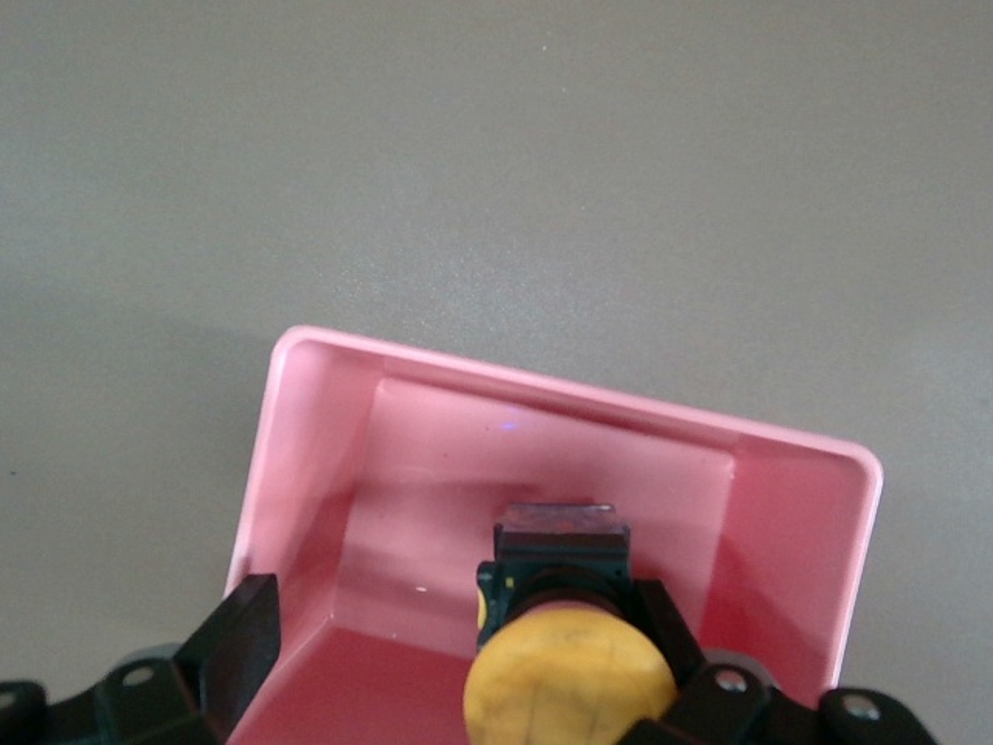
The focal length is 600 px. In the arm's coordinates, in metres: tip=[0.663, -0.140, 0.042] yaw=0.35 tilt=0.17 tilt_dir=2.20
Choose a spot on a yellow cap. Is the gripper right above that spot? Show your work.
Yellow cap: at (567, 675)
Going straight down, the gripper lands at: (474, 553)
Gap right in the image ≈ 0.026 m
Gap up in the image ≈ 0.001 m
Image right, in the arm's axes = (cos(yaw), sin(yaw)) = (cos(0.35), sin(0.35)) = (0.939, 0.343)
Image up, in the arm's axes = (-sin(yaw), cos(yaw)) = (-0.343, 0.939)
Move = gap right * image right + gap up * image up = 0.026 * (0.939, 0.343) + 0.001 * (-0.343, 0.939) = (0.024, 0.010) m
Goal = tip + move = (0.663, -0.140) + (0.024, 0.010) = (0.687, -0.130) m
Length of the move = sqrt(0.024^2 + 0.010^2) = 0.026 m
Lined up (within 0.02 m)? 0.026 >= 0.02, so no
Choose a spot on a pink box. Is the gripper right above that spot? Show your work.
Pink box: at (394, 450)
Going straight down, the gripper lands at: (474, 553)
Gap right in the image ≈ -0.027 m
Gap up in the image ≈ 0.035 m
Image right, in the arm's axes = (cos(yaw), sin(yaw)) = (cos(0.35), sin(0.35)) = (0.939, 0.343)
Image up, in the arm's axes = (-sin(yaw), cos(yaw)) = (-0.343, 0.939)
Move = gap right * image right + gap up * image up = -0.027 * (0.939, 0.343) + 0.035 * (-0.343, 0.939) = (-0.037, 0.024) m
Goal = tip + move = (0.663, -0.140) + (-0.037, 0.024) = (0.626, -0.116) m
Length of the move = sqrt((-0.037)^2 + 0.024^2) = 0.044 m
Lined up (within 0.02 m)? 0.044 >= 0.02, so no
